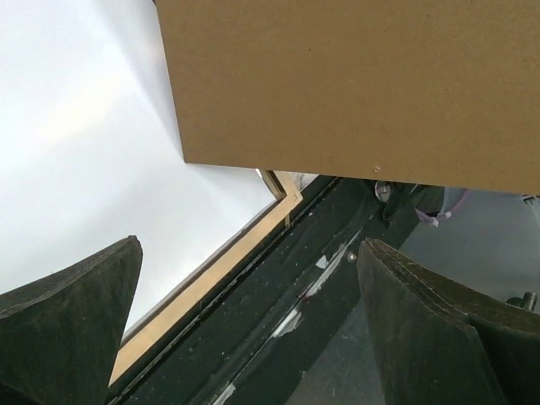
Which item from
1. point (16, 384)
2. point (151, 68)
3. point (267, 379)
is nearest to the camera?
point (16, 384)

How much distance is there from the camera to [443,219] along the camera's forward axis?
0.570m

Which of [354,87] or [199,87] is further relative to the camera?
[199,87]

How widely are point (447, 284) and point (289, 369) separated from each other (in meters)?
0.330

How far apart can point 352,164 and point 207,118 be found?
12.3 centimetres

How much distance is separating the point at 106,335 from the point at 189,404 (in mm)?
252

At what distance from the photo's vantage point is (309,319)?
1.350ft

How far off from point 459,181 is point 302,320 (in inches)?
9.22

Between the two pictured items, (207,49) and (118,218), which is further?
(118,218)

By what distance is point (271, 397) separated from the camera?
376 mm

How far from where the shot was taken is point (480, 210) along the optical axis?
0.639 metres

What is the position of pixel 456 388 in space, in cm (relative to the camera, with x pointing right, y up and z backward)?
(3.6, -3.6, -7.5)

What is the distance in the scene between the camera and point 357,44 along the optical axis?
22.1cm

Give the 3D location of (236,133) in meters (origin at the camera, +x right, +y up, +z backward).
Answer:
(-0.026, 0.053, -0.303)

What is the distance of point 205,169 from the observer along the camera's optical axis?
14.09 inches

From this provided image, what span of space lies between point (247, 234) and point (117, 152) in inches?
5.20

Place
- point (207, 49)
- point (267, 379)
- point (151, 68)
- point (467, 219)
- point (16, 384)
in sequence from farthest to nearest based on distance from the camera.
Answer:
point (467, 219)
point (267, 379)
point (151, 68)
point (207, 49)
point (16, 384)

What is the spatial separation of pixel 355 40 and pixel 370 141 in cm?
6.1

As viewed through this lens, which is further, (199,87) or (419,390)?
(199,87)

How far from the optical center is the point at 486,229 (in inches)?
25.36

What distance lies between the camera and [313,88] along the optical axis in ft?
0.817

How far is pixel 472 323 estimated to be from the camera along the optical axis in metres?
0.071

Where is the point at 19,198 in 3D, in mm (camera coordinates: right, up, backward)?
(-176, 3, -271)
